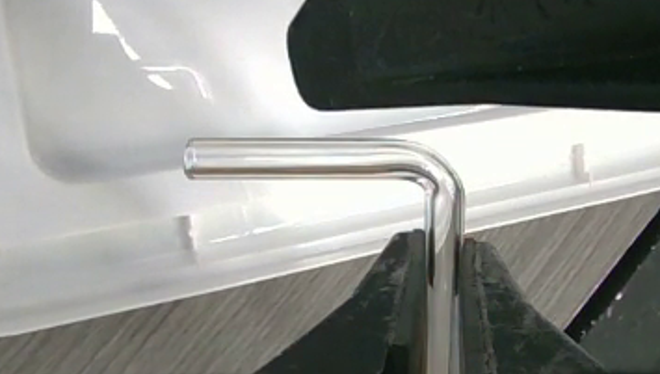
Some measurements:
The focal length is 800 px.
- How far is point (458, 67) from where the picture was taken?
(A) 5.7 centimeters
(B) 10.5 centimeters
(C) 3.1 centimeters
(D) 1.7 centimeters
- (B) 10.5 centimeters
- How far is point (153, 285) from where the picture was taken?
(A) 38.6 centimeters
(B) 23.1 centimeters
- (B) 23.1 centimeters
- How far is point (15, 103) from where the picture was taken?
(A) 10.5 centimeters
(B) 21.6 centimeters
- (B) 21.6 centimeters
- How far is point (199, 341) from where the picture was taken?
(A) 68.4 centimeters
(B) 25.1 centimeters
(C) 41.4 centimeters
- (B) 25.1 centimeters
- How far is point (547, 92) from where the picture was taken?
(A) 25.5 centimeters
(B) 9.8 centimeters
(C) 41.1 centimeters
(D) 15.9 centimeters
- (B) 9.8 centimeters
